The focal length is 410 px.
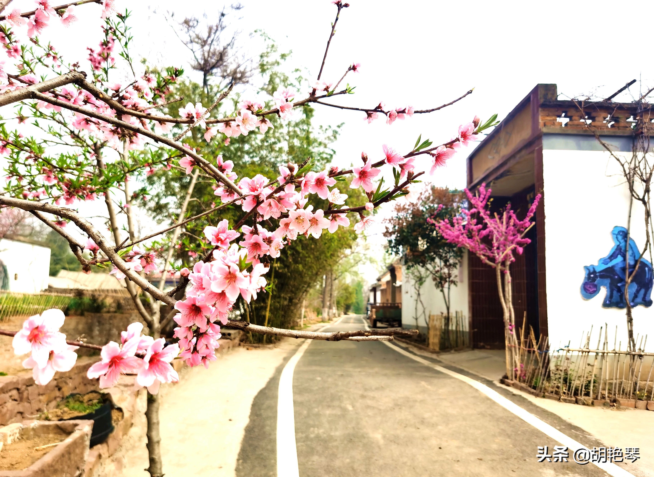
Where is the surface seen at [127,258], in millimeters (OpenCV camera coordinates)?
(-881, 86, 1811)

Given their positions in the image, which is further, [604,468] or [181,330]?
[604,468]

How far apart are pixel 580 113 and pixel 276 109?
6.67 m

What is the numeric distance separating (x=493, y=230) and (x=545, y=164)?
138cm

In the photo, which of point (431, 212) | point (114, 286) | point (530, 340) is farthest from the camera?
point (114, 286)

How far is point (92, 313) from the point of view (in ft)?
26.4

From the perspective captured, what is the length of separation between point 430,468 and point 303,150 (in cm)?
1239

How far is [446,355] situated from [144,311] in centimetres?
863

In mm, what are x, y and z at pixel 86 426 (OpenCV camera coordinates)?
(-1878, 1463, 3201)

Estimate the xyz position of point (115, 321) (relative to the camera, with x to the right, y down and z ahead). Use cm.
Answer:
(-443, 174, 859)

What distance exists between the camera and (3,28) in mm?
2324

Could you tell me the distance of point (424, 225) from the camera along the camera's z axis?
11594mm

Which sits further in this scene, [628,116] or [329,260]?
[329,260]

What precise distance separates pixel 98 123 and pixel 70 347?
191 centimetres

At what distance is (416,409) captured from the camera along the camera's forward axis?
533cm

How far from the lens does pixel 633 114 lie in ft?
21.9

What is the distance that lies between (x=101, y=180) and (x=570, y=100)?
7090 mm

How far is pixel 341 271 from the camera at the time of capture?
37.2m

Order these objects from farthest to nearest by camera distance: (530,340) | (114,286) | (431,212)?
(114,286) → (431,212) → (530,340)

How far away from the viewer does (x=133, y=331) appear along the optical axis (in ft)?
3.78

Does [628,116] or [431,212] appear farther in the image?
[431,212]

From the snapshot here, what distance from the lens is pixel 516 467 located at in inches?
144

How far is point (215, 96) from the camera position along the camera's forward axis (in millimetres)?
13281
